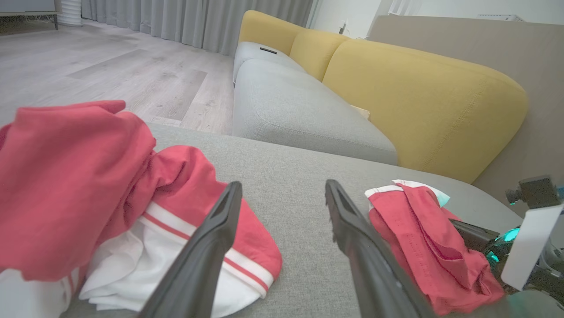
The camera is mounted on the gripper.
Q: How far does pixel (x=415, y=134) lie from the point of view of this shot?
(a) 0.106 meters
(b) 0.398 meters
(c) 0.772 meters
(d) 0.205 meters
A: (c) 0.772 meters
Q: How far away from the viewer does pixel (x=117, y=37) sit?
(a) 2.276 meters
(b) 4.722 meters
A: (a) 2.276 meters
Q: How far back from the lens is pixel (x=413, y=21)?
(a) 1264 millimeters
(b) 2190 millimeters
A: (a) 1264 millimeters
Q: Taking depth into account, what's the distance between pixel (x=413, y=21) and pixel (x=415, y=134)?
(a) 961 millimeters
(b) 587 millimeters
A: (a) 961 millimeters
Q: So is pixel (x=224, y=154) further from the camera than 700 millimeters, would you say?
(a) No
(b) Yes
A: (a) No
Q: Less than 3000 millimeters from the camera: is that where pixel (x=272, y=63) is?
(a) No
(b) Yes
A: (b) Yes
